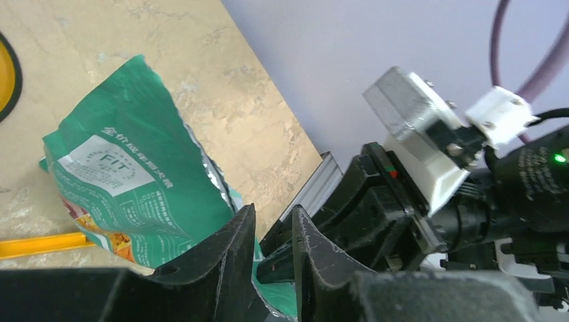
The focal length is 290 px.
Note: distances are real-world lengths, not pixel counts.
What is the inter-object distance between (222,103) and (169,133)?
0.451 meters

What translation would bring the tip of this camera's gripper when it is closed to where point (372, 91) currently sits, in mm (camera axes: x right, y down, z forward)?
(53, -63, 7)

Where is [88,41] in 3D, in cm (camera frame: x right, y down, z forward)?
(-33.3, -20.2, 47.3)

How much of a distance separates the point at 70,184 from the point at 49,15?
1.168 ft

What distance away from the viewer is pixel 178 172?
0.696ft

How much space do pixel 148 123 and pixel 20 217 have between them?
33.2 centimetres

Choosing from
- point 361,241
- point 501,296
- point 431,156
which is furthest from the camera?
point 361,241

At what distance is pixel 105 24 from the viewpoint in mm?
496

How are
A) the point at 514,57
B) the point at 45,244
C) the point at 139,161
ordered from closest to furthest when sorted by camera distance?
the point at 139,161 → the point at 45,244 → the point at 514,57

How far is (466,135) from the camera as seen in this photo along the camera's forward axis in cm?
13.2

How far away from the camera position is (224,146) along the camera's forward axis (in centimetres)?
61.1

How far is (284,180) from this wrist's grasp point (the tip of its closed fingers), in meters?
0.559

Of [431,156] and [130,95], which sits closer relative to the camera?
[431,156]

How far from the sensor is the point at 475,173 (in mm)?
205

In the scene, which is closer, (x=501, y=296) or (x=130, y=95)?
(x=501, y=296)

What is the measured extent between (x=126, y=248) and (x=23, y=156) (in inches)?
8.64

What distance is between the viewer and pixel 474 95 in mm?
546

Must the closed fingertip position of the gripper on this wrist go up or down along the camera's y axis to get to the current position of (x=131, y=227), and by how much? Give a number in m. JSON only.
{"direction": "down", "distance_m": 0.038}

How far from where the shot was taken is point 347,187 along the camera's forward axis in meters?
0.192

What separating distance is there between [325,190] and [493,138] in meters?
0.676

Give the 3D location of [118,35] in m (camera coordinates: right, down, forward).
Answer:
(-0.303, -0.227, 0.507)

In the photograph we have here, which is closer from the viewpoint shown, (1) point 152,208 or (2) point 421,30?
(1) point 152,208

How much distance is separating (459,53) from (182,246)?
1.817 feet

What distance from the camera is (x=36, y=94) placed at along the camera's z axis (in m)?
0.414

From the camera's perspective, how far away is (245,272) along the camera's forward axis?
10.8 cm

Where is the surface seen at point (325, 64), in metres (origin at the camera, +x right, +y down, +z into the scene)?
(0.084, -0.232, 0.670)

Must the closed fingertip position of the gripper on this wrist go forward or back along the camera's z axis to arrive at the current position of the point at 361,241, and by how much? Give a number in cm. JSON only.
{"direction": "forward", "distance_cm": 2.6}
